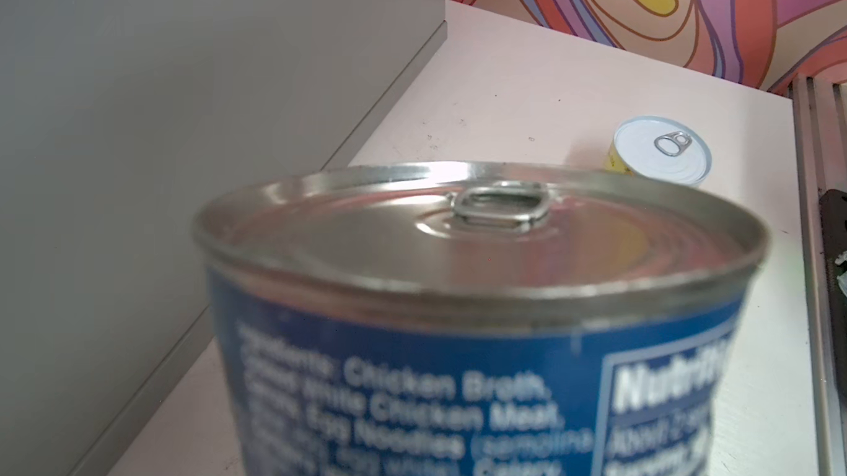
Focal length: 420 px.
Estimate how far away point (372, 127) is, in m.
0.400
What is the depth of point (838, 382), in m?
0.284
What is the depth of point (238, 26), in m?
0.225
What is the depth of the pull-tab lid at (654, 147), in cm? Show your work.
Actual size ≈ 7.4 cm
Opposite edges: (614, 138), (711, 160)
Size in the image = sqrt((711 - 614)^2 + (160 - 138)^2) = 99 px
Distance = focal length * actual size / size in the image = 420 * 7.4 / 99 = 31.4 cm
